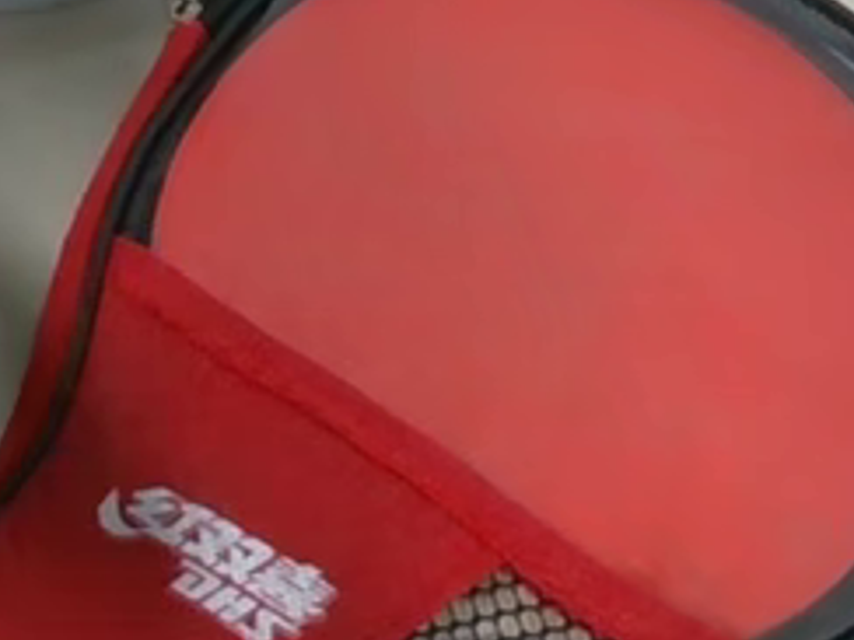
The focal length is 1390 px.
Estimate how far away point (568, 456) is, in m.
0.243
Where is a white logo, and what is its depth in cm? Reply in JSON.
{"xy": [246, 585], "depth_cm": 20.9}
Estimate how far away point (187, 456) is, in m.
0.221
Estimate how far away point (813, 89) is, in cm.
29.8
